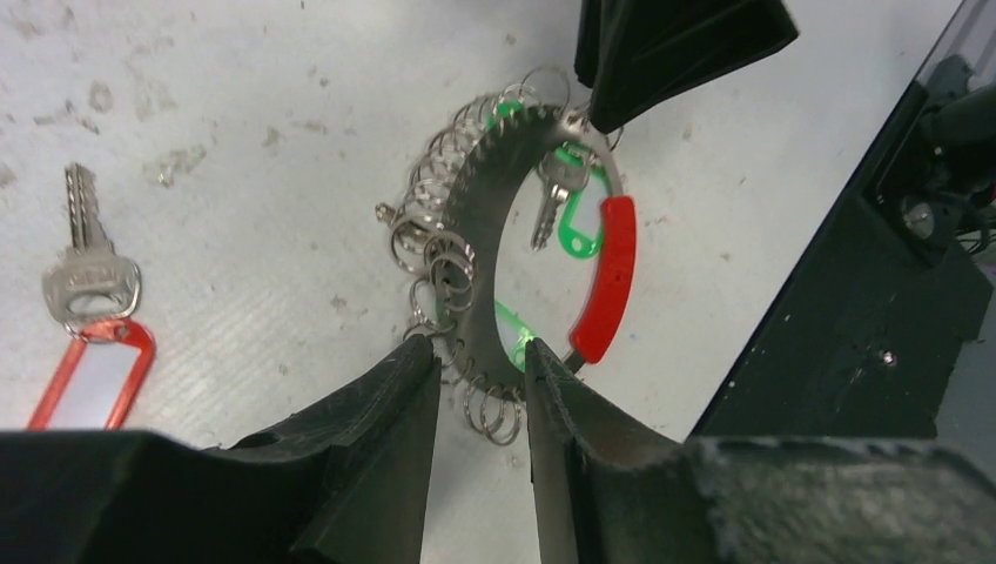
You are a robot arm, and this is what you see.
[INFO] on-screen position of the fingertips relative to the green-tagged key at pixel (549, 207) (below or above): Below.
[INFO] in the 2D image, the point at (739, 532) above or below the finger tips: Below.
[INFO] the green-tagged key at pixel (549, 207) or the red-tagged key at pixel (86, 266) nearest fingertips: The green-tagged key.
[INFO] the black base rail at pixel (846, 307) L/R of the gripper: Right.
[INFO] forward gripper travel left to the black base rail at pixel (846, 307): 3.9 inches.
